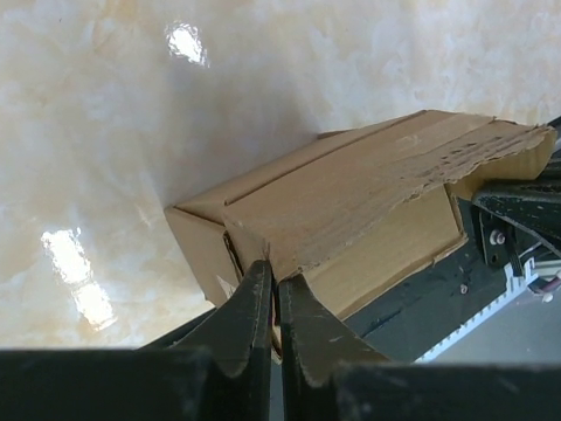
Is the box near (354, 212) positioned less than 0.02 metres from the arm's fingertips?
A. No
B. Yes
A.
